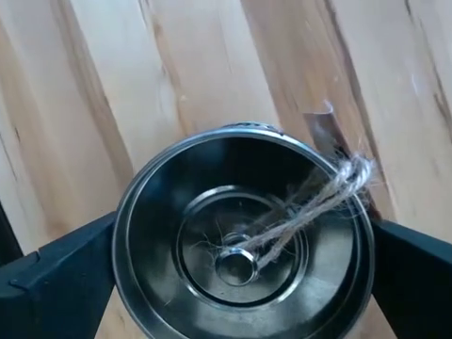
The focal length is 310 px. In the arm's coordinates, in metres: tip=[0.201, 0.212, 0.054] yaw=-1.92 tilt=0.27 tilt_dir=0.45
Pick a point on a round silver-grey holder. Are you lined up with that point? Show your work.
Round silver-grey holder: pixel (199, 293)
Going straight down, the gripper lands at: (243, 221)
Gap right in the image ≈ -0.013 m
Gap up in the image ≈ -0.022 m
Image right, in the arm's axes = (cos(yaw), sin(yaw)) = (cos(-1.92), sin(-1.92)) = (-0.342, -0.940)
Image up, in the arm's axes = (-sin(yaw), cos(yaw)) = (0.940, -0.342)
Move = gap right × image right + gap up × image up = -0.013 × (-0.342, -0.940) + (-0.022) × (0.940, -0.342) = (-0.016, 0.020) m
New position = tip + move = (0.201, 0.212) + (-0.016, 0.020) = (0.185, 0.232) m
Distance to move = √((-0.016)² + 0.020²) = 0.026 m
Lined up (within 0.02 m)? 0.026 ≥ 0.02, so no
